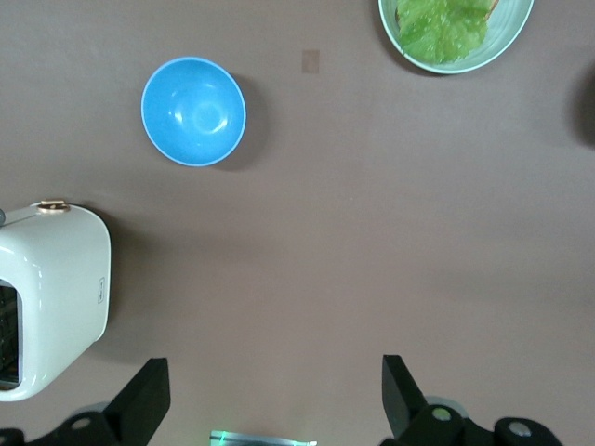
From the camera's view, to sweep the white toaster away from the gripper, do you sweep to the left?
yes
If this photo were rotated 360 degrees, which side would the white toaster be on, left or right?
left
